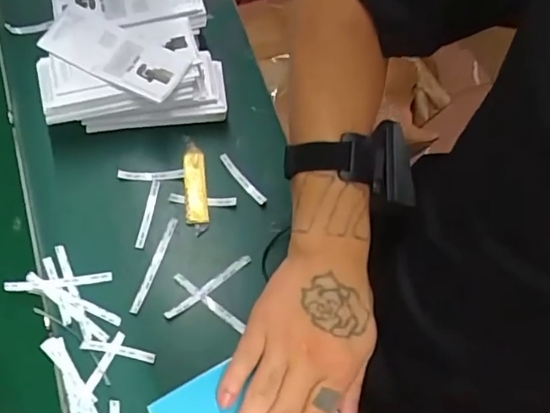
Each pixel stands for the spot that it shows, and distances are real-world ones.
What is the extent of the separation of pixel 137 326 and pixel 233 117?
0.970ft

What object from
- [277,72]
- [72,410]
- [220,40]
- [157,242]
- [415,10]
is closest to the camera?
[415,10]

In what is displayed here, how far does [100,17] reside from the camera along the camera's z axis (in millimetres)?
629

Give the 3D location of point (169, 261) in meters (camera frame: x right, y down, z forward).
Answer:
(-0.130, 0.068, 0.628)

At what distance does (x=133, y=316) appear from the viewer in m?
0.596

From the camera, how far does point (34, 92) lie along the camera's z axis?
593 mm

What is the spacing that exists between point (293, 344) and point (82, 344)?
314 millimetres

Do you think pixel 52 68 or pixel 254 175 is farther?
pixel 254 175

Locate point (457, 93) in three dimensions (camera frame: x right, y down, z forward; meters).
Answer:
(0.319, -0.201, 0.975)

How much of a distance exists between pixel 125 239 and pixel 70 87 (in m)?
0.200

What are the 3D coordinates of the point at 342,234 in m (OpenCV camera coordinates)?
(0.047, 0.020, 0.386)

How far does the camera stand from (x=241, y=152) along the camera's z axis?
0.683 m

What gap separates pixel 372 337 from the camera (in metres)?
0.386

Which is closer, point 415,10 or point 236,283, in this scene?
point 415,10

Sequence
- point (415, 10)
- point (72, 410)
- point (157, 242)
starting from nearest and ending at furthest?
point (415, 10), point (72, 410), point (157, 242)

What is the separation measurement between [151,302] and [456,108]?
0.667 meters

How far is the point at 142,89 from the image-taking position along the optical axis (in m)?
0.599

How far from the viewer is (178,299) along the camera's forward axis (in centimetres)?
61.4

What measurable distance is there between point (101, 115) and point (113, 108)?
0.022 m

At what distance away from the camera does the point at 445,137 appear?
0.960 meters

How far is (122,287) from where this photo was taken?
1.995 ft

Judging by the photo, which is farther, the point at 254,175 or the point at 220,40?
the point at 220,40

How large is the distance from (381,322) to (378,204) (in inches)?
3.87
